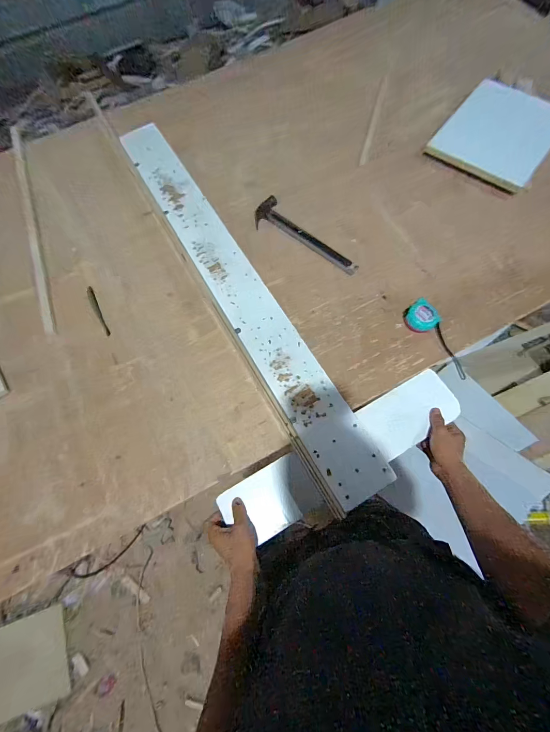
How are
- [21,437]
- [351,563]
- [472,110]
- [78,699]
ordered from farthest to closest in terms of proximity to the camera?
[78,699] → [472,110] → [21,437] → [351,563]

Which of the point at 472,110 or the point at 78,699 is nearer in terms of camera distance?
the point at 472,110

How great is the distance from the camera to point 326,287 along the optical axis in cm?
74.4

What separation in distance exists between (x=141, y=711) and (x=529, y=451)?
1854 mm

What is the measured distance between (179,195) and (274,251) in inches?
12.59

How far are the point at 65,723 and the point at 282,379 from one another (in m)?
1.531

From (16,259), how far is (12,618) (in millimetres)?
1341

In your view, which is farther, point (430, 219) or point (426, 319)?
point (430, 219)

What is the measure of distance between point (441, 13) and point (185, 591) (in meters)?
2.316

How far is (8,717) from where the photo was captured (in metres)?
1.115

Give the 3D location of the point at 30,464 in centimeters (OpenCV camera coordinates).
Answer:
(-51.1, 20.6, 63.6)

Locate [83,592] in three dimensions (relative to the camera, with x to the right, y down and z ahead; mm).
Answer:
(-764, 907, 1219)

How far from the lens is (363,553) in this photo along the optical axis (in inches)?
19.87

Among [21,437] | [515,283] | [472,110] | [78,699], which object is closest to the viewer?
[21,437]

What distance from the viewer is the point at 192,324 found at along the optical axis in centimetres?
75.5

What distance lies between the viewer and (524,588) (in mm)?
376

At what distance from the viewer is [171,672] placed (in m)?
1.158

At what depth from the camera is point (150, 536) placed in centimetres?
126.1

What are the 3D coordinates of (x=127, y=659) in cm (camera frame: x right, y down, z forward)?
(-56.7, 112.9, 117.1)

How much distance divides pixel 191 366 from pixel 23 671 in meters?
1.453

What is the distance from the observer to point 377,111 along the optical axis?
925 millimetres

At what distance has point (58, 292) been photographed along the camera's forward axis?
2.510 feet

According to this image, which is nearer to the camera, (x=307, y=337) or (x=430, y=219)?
(x=307, y=337)
